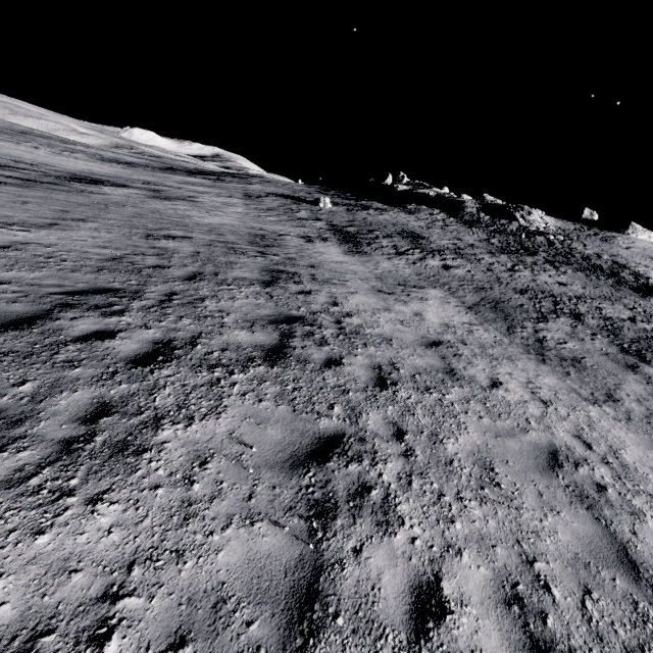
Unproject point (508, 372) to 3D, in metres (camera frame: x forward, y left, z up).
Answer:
(8.66, -4.83, -1.23)

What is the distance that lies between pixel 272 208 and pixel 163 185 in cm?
865

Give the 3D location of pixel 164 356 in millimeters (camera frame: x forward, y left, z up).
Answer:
(5348, 2649, -493)

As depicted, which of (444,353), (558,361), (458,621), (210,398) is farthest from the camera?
(558,361)

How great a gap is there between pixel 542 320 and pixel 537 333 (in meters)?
1.80

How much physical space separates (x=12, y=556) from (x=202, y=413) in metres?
2.13

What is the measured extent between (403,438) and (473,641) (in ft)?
7.94

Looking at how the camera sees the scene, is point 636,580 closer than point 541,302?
Yes

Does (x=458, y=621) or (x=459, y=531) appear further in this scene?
(x=459, y=531)

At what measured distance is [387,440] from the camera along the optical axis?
491cm

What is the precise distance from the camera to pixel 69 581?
98.6 inches

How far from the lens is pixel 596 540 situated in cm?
421

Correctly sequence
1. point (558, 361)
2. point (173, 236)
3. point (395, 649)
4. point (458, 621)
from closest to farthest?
1. point (395, 649)
2. point (458, 621)
3. point (558, 361)
4. point (173, 236)

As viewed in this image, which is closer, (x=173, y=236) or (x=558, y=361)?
(x=558, y=361)

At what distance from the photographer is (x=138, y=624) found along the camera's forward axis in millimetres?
2400

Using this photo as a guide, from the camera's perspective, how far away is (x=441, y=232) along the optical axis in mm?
32500

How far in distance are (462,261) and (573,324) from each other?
874cm

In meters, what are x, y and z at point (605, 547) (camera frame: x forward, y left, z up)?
(4.15, -3.55, -2.81)

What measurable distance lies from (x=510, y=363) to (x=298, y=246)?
36.9ft

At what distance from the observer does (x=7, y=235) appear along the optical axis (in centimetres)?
832

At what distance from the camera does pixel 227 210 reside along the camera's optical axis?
22250 millimetres

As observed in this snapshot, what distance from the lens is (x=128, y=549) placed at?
2797mm

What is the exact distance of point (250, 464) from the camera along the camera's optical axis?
390 cm
